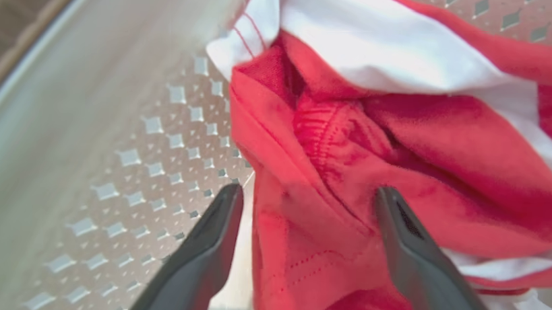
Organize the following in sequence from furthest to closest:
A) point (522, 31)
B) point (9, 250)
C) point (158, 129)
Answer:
point (522, 31), point (158, 129), point (9, 250)

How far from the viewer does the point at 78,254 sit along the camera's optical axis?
96mm

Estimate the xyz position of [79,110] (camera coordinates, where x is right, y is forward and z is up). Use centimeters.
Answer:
(-4.4, 7.7, 1.0)

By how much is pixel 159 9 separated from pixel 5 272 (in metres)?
0.072

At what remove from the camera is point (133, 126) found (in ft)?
0.305

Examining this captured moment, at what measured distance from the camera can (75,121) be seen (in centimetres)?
7.8

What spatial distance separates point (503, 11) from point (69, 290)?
17.5 centimetres

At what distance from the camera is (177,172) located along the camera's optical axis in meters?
0.120

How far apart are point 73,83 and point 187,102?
0.035 metres

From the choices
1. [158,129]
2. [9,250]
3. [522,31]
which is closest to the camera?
[9,250]

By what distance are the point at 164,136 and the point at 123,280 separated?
2.24 inches

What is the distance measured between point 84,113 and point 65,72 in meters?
0.010

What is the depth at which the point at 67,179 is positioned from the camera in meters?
0.083

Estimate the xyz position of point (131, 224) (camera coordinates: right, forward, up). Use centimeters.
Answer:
(-4.8, 11.1, -2.3)

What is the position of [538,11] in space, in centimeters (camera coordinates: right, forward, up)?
(9.4, 11.3, 5.2)

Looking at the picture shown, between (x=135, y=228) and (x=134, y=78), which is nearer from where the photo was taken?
(x=134, y=78)

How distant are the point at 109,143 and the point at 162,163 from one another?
0.024 metres

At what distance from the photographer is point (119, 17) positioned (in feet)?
0.245

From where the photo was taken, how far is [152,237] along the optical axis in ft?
0.409

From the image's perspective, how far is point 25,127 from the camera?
2.74 inches

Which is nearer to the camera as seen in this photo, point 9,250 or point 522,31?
point 9,250

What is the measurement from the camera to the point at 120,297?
123mm
